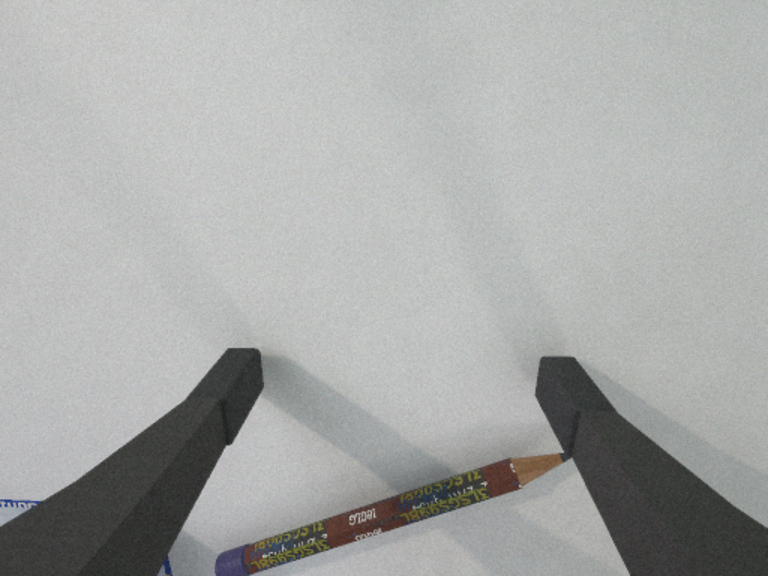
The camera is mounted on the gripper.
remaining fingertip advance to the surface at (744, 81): 5 millimeters
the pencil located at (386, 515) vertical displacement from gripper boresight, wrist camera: down by 43 millimeters
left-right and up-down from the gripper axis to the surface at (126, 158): left by 68 millimeters / up by 55 millimeters
